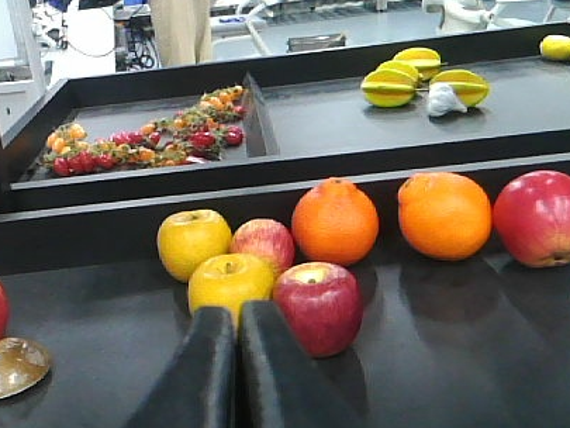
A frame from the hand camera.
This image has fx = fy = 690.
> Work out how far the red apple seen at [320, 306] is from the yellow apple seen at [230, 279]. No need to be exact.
89 millimetres
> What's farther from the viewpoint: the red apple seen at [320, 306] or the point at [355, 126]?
the point at [355, 126]
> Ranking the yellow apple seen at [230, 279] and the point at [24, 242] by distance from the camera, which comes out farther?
the point at [24, 242]
